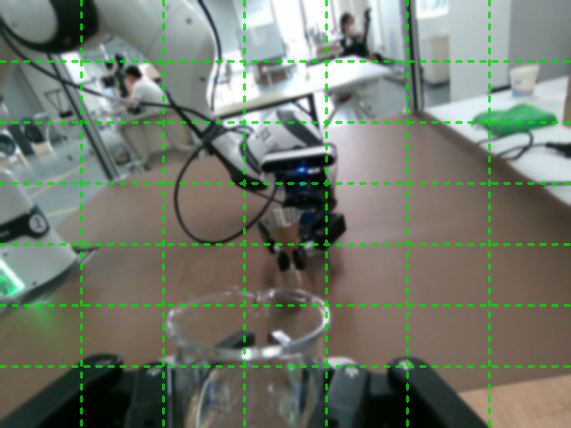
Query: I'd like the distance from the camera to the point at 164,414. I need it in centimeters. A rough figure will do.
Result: 9 centimeters.
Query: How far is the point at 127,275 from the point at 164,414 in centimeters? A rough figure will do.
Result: 66 centimeters.
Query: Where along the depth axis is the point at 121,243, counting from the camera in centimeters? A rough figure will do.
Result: 81 centimeters.
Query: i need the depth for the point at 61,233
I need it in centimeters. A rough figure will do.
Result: 96 centimeters.
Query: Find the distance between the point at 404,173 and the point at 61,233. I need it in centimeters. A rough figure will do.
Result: 92 centimeters.
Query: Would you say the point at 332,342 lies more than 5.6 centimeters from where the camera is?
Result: Yep.
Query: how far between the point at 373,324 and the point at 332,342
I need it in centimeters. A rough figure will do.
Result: 32 centimeters.
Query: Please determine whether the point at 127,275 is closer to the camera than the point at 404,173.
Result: Yep.
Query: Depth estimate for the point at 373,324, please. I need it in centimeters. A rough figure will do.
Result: 43 centimeters.
